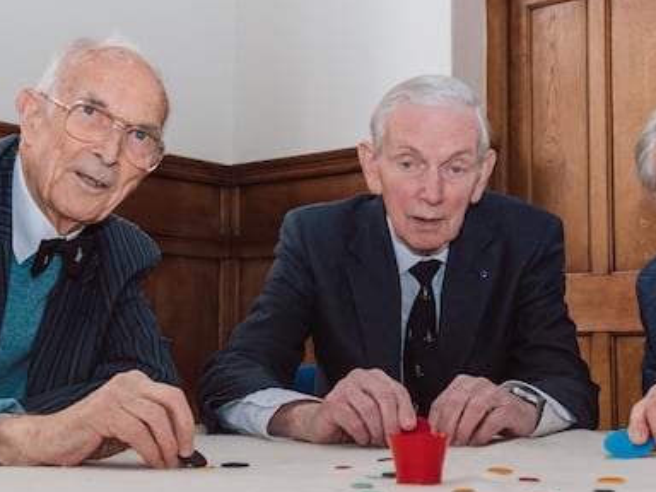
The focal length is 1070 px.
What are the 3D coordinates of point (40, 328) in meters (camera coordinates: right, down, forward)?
(-0.50, 0.15, 1.91)

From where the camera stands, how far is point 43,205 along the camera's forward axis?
1.99 metres

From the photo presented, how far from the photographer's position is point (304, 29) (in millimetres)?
5146

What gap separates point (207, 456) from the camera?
1.59m

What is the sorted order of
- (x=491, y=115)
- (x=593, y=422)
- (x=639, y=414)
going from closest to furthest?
(x=639, y=414)
(x=593, y=422)
(x=491, y=115)

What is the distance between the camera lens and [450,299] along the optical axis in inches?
93.4

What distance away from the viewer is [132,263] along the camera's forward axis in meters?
2.07

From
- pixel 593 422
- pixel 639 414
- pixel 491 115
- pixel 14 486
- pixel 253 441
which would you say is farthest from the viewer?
pixel 491 115

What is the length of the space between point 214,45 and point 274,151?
62cm

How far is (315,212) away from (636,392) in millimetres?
2265

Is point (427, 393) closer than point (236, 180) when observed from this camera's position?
Yes

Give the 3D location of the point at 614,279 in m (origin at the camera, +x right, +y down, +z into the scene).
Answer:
(1.18, 0.14, 4.35)

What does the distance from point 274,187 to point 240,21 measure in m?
0.90

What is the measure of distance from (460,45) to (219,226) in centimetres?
152

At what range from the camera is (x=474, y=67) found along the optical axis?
4.70 m

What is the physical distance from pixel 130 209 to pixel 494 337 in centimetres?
282

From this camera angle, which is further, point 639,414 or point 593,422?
point 593,422

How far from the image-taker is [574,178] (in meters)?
4.55

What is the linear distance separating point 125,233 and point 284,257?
47 centimetres

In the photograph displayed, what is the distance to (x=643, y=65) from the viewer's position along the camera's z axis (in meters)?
4.40

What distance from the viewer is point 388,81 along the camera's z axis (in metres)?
4.80

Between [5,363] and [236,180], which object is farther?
[236,180]

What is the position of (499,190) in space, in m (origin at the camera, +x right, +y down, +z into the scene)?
(0.75, -0.24, 4.64)
